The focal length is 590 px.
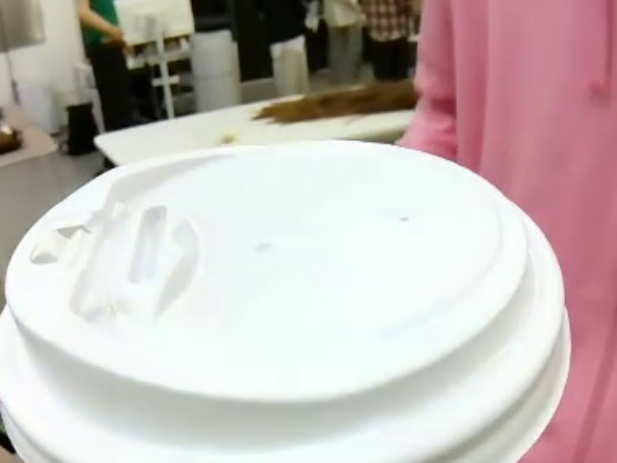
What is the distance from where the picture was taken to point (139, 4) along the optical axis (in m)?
4.532

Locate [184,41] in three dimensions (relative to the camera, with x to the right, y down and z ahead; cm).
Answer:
(-106.8, -169.2, 500.9)

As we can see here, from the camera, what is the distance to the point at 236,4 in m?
6.146

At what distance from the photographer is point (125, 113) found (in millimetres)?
4201

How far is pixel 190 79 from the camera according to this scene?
4.962 m

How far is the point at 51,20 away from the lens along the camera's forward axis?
539.6cm

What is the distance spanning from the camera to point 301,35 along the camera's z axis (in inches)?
169.61

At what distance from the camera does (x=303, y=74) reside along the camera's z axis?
4.418m

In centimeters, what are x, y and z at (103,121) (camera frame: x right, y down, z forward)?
(-150.2, -84.2, 421.4)

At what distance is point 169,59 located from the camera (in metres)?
4.947

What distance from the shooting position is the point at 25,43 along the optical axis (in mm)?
5315
